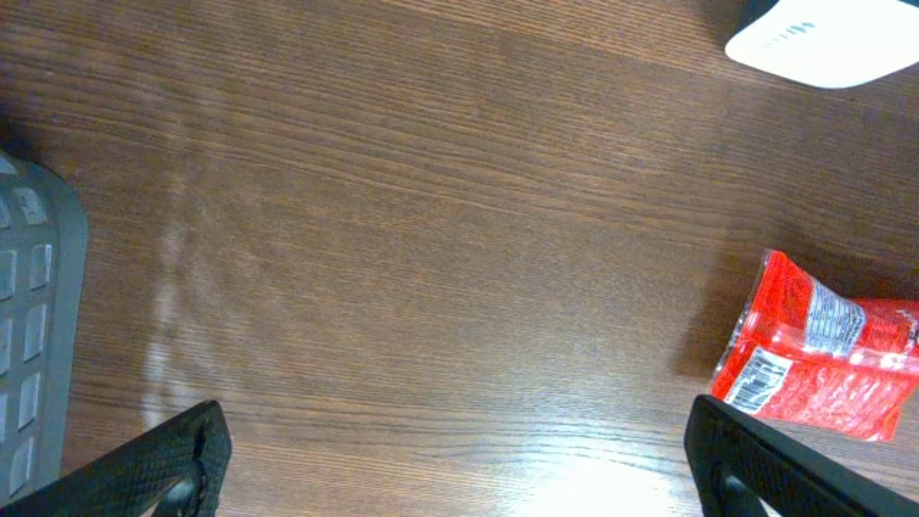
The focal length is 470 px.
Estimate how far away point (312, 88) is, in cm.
27.3
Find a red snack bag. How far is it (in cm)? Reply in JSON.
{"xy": [819, 366], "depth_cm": 28.6}
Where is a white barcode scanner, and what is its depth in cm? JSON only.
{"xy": [830, 43], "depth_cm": 24.8}
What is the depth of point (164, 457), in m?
0.07
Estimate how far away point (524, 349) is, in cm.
30.8
